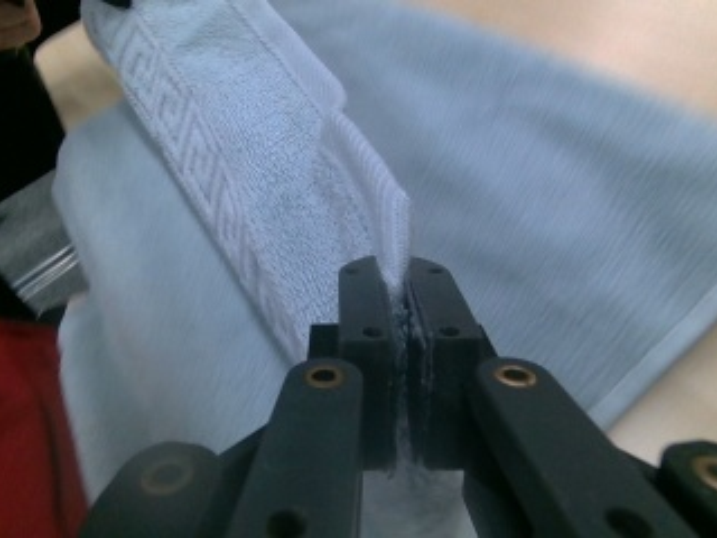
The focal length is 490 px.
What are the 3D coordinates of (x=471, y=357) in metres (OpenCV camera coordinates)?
(0.018, 0.014, 0.078)

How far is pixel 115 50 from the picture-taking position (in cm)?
25.3

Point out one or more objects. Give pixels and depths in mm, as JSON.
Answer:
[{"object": "hem", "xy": [393, 214], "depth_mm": 146}]

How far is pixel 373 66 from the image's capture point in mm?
281

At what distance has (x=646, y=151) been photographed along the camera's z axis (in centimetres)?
20.5

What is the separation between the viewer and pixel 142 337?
0.223 meters

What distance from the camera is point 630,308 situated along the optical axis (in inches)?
6.92

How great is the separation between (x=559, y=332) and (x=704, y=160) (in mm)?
92

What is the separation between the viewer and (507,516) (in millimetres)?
64

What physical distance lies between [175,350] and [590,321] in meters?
0.171

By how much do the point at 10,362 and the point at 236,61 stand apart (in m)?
0.212

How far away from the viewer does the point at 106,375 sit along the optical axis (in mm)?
225

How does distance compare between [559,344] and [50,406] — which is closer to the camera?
[559,344]

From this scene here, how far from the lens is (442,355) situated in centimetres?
7.8

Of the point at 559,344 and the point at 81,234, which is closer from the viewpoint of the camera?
the point at 559,344

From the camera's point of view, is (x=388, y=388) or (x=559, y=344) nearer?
(x=388, y=388)

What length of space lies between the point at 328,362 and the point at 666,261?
161mm

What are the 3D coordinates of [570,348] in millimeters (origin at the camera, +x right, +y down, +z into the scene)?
(75, 28, 175)
